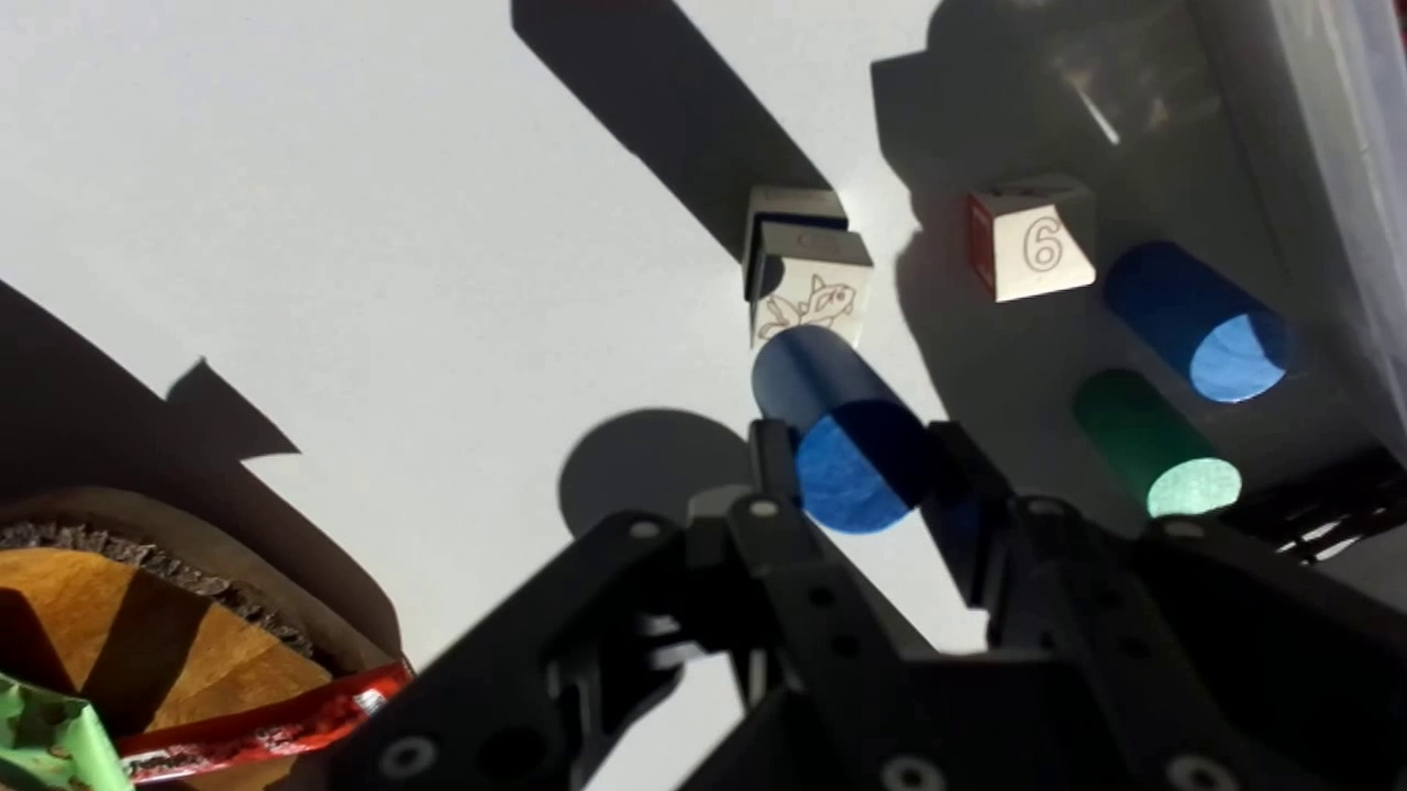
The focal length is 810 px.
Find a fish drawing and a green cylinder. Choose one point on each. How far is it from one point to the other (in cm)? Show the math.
Fish drawing: at (828, 303), depth: about 22.3 cm
Green cylinder: at (1165, 459), depth: about 25.4 cm
Gap in the image plane: about 12.0 cm
Depth gap = 25.4 - 22.3 = 3.1 cm
Straight-line distance = sqrt(gap in the image plane^2 + depth gap^2) = sqrt(12.0^2 + 3.1^2) = 12.4 cm
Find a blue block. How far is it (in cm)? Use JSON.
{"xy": [1218, 336], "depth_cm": 22.7}
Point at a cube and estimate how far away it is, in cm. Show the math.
Position in the image: (1028, 215)
Opposite edges: (968, 248), (1093, 225)
Span in pixels = sqrt((1093 - 968)^2 + (248 - 225)^2) = 127 px
Real span: about 3.8 cm
Depth = focal length * real span / span in pixels = 810 * 3.8 / 127 = 24.2 cm
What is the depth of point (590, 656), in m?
0.098
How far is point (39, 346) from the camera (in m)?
0.300
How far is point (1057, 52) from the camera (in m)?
0.245
